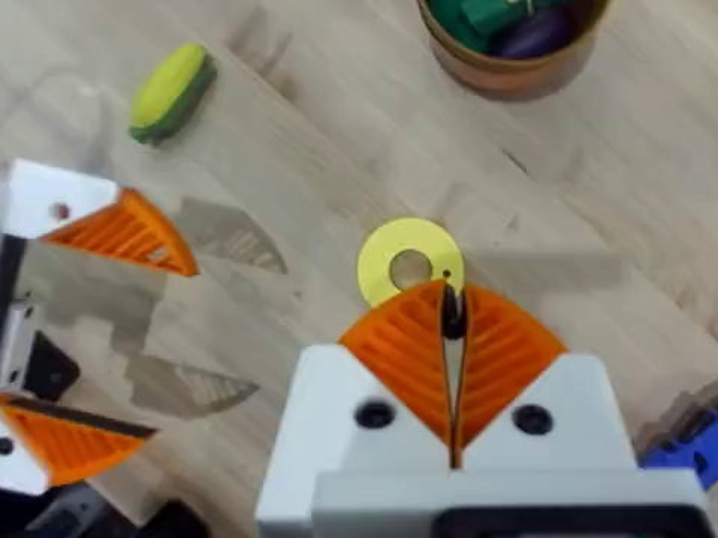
- What is the maximum extent of the toy corn cob @ (169, 96)?
- 0.091 m.
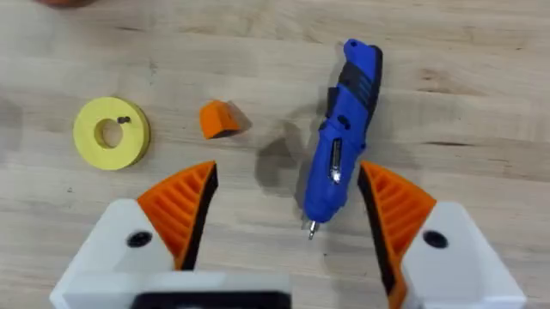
- What is the maximum extent of the blue screwdriver?
- 0.201 m.
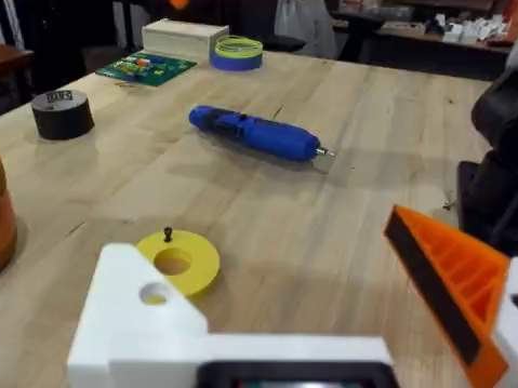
- What is the maximum extent of the screwdriver?
- 0.224 m.
